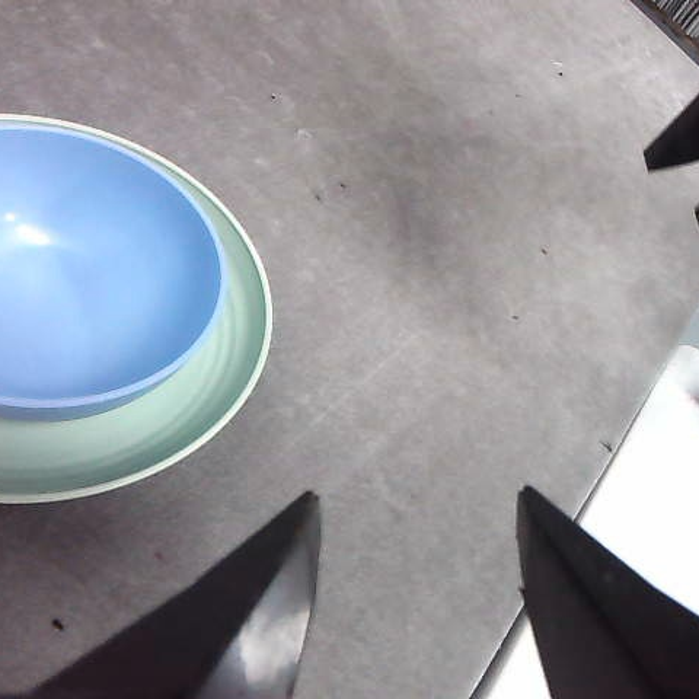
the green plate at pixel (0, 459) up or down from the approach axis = down
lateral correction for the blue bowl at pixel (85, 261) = left
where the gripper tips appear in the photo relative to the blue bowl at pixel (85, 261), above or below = below
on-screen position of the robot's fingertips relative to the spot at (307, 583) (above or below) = above
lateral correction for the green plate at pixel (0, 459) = left
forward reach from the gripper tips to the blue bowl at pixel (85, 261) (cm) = 19
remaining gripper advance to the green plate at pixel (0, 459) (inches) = 4
